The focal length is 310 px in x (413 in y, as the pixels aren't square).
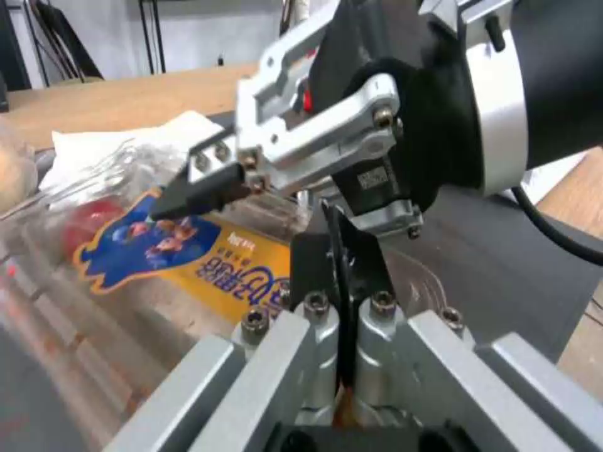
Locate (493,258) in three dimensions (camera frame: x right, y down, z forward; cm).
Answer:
(12.8, 1.6, 20.2)

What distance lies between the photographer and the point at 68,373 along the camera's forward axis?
0.129 meters

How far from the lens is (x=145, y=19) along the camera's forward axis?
2414 mm

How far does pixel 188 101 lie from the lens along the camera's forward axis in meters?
0.468

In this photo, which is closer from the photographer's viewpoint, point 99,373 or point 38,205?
point 99,373

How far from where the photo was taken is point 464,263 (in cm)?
19.7

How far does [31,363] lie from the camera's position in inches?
5.41

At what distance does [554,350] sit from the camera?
0.501ft

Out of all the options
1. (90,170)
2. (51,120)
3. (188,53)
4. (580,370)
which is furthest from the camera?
(188,53)

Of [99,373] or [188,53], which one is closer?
[99,373]

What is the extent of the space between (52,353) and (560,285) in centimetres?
27.6

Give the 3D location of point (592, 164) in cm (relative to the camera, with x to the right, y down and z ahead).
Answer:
(30.4, -4.9, 31.5)

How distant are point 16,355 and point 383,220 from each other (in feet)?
0.574

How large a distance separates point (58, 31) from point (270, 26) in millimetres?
1965

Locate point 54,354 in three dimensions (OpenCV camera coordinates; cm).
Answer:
(-11.0, 4.3, 13.5)

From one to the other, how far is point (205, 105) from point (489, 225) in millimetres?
384

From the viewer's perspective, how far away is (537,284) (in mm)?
185

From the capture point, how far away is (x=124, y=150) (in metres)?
0.263

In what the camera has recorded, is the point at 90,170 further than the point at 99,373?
Yes

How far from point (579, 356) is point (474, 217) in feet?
0.325

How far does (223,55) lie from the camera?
3.103 m

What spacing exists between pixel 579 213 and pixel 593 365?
0.441 feet

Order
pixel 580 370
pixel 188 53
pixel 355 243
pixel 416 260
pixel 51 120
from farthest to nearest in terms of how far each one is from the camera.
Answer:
1. pixel 188 53
2. pixel 51 120
3. pixel 416 260
4. pixel 580 370
5. pixel 355 243
